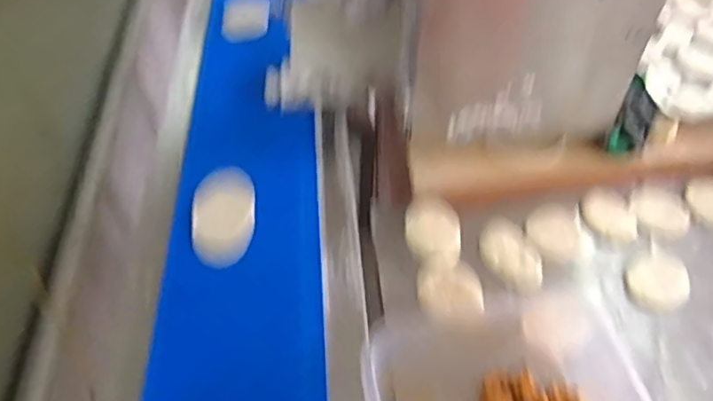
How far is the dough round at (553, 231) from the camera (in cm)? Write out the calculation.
Edges: (553, 204), (553, 262)
Physical span ≈ 8.8 cm
Span in pixels = 262 − 204 = 58 px
Focal length ≈ 560 px
Distance = focal length × physical span ÷ span in pixels = 560 × 8.8 ÷ 58 = 85.0 cm
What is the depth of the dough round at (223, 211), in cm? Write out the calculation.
Edges: (222, 168), (222, 268)
Physical span ≈ 13.8 cm
Span in pixels = 268 − 168 = 100 px
Distance = focal length × physical span ÷ span in pixels = 560 × 13.8 ÷ 100 = 77.3 cm
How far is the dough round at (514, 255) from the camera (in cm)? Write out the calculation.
Edges: (487, 223), (536, 290)
Physical span ≈ 12.1 cm
Span in pixels = √((536 − 487)² + (290 − 223)²) = 83 px
Distance = focal length × physical span ÷ span in pixels = 560 × 12.1 ÷ 83 = 81.6 cm
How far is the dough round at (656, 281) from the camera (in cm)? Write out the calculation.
Edges: (623, 281), (690, 281)
Physical span ≈ 9.7 cm
Span in pixels = 690 − 623 = 67 px
Distance = focal length × physical span ÷ span in pixels = 560 × 9.7 ÷ 67 = 81.1 cm
